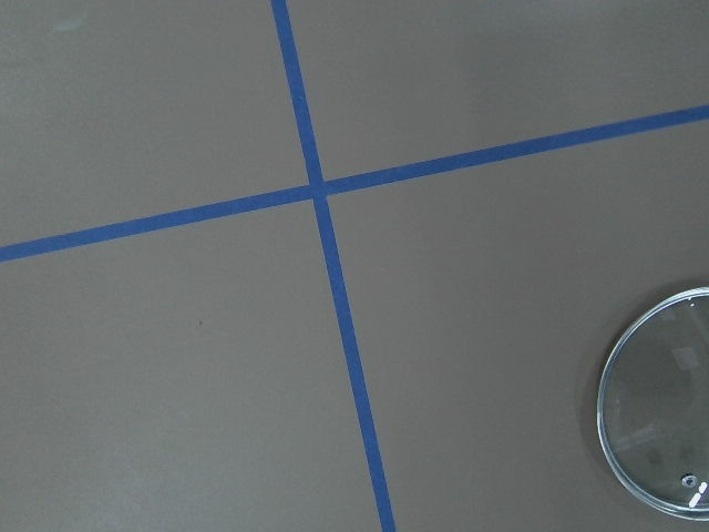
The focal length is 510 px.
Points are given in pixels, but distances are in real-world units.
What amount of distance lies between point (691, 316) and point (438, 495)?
226 mm

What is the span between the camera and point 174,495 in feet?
1.22

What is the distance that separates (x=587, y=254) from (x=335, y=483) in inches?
9.79

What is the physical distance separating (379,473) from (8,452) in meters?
0.27

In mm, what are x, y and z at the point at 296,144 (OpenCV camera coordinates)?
(-41, -87, 362)

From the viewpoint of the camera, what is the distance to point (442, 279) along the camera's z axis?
371 millimetres

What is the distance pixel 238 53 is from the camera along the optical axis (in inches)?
14.04

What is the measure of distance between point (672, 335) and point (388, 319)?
0.681 ft

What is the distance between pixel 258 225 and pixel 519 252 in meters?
0.19

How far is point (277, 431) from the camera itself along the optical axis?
0.37m

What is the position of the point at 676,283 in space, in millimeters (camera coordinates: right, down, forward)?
(237, 11, 377)

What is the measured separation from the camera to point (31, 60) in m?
0.35

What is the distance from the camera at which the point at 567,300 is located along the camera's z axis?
1.230 feet

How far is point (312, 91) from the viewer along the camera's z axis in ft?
1.18

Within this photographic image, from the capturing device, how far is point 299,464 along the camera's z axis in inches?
14.73

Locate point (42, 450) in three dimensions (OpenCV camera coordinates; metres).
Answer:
(-0.223, 0.131, 0.366)

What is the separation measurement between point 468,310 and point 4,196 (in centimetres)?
33.5

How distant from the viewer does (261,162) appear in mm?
361
